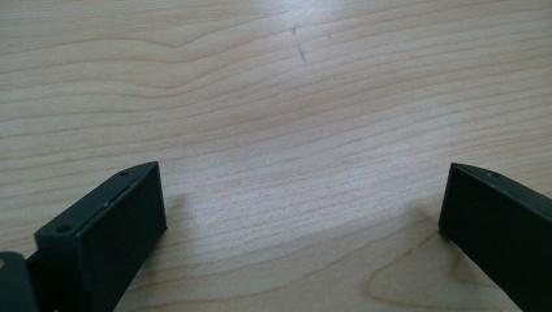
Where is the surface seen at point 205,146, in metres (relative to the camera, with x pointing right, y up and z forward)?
(-0.027, 0.004, 0.110)

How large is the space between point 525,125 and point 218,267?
131 mm

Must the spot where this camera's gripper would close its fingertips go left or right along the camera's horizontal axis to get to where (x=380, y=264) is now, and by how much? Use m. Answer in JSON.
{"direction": "right", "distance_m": 0.024}

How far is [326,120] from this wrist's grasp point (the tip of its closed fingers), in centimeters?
2.3

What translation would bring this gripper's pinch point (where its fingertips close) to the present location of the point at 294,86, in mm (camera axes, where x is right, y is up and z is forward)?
(-2, 37, 10)

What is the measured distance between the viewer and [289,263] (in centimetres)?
9.1

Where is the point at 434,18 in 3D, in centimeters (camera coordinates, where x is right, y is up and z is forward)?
(8.1, 6.9, 14.1)

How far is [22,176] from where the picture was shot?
10.4 centimetres

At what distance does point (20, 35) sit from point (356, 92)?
162 millimetres

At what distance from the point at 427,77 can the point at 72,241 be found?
13.8 centimetres

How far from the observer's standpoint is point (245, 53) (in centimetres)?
13.1

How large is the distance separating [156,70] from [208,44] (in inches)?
1.06

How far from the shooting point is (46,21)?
0.460 ft

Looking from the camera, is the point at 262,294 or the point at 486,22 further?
the point at 486,22

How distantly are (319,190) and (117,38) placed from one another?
12.0 cm

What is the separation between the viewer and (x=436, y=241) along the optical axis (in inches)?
3.70

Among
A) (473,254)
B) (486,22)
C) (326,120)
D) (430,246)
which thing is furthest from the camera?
(486,22)

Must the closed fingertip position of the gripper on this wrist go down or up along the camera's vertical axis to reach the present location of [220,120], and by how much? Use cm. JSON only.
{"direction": "up", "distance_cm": 2.1}

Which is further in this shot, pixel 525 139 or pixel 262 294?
pixel 525 139

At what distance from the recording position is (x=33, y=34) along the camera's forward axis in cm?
13.6

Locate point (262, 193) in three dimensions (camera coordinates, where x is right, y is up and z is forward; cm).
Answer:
(-0.4, -1.4, 10.1)

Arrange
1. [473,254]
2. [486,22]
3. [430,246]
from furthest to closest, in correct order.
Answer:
1. [486,22]
2. [430,246]
3. [473,254]

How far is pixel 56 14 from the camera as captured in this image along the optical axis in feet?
0.467

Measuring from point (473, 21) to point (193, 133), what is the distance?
0.147m

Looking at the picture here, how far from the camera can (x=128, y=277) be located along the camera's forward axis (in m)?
0.070

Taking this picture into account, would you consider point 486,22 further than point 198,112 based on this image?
Yes

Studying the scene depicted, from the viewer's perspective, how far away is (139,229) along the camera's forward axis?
2.88 inches
